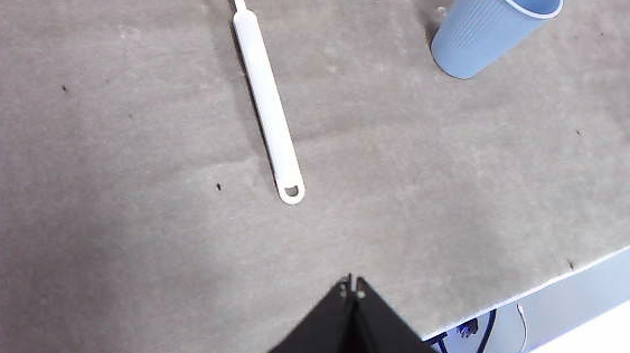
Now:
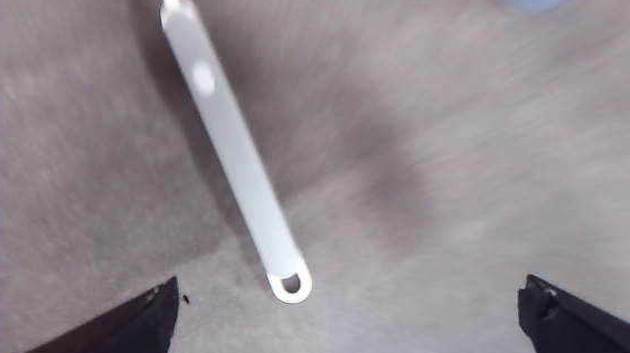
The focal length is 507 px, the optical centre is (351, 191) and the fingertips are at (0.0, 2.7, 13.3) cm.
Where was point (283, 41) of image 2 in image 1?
[302, 54]
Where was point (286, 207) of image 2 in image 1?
[292, 147]
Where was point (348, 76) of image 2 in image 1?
[339, 84]
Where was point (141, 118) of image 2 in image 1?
[206, 75]
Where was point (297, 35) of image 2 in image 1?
[310, 53]
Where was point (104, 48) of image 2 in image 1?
[188, 29]
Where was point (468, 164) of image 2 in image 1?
[408, 152]
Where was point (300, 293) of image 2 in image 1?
[297, 198]
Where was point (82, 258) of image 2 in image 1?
[152, 145]
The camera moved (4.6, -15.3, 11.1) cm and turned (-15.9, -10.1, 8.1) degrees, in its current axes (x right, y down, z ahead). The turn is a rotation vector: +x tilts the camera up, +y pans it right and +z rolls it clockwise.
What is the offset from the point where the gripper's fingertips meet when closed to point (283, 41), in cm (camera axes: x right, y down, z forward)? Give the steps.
Match in image 1: (302, 54)
Lens distortion: small
Corrected for the turn = (302, 54) rotated by (15.9, 10.1, -8.1) degrees = (359, -109)
Shift in y = -109 − 41 = -150 px
Pixels from centre = -109 − 191 = -300 px
Depth = (focal length × move down − pixels from centre × move ahead) / shift = (507 × (-15.3) − (-300) × 11.1) / (-150) = (-7757.1 − (-3330)) / (-150) = -4427.1 / (-150) = 29.5 cm
Right of the camera = (x − centre x) × depth / focal length = (283 − 351) × 29.5 / 507 = -4.0 cm
Down from the camera = (y − centre y) × depth / focal length = (41 − 191) × 29.5 / 507 = -8.7 cm
Offset = (right, down, depth) − fingertips = (-4.0, -8.7, 29.5) − (0.0, 2.7, 13.3) = (-4.0, -11.4, 16.2) cm
Between the fingers? no
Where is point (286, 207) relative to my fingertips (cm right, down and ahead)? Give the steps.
Match in image 1: (292, 147)
Lens distortion: small
Corrected for the turn = (292, 147) rotated by (15.9, 10.1, -8.1) degrees = (365, 2)
Shift in y = 2 − 207 = -205 px
Pixels from centre = 2 − 191 = -189 px
Depth = (focal length × move down − pixels from centre × move ahead) / shift = (507 × (-15.3) − (-189) × 11.1) / (-205) = (-7757.1 − (-2097.9)) / (-205) = -5659.2 / (-205) = 27.6 cm
Right of the camera = (x − centre x) × depth / focal length = (286 − 351) × 27.6 / 507 = -3.5 cm
Down from the camera = (y − centre y) × depth / focal length = (207 − 191) × 27.6 / 507 = 0.9 cm
Offset = (right, down, depth) − fingertips = (-3.5, 0.9, 27.6) − (0.0, 2.7, 13.3) = (-3.5, -1.8, 14.3) cm
Between the fingers? no
